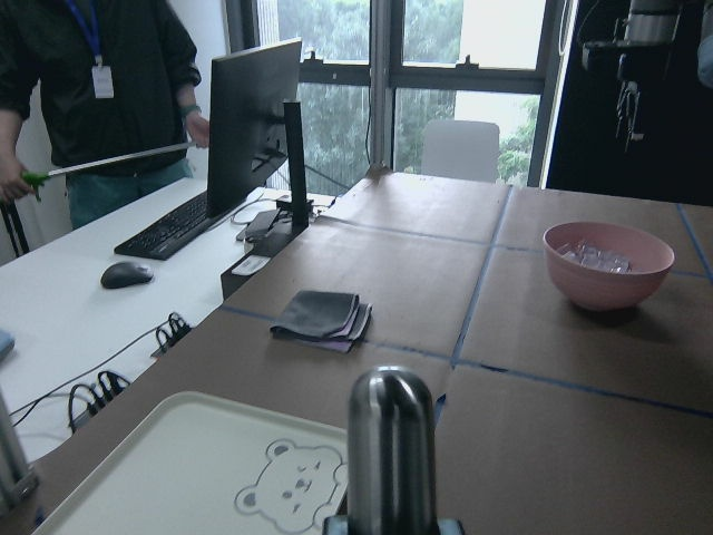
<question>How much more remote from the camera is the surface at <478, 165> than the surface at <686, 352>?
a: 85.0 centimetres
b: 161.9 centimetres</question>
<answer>b: 161.9 centimetres</answer>
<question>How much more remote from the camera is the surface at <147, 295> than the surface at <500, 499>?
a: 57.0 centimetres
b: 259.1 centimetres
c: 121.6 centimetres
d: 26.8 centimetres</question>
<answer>a: 57.0 centimetres</answer>
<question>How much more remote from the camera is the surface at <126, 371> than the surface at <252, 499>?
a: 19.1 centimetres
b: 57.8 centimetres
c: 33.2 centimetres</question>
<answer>c: 33.2 centimetres</answer>
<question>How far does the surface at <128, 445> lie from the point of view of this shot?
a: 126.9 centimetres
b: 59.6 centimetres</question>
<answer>b: 59.6 centimetres</answer>
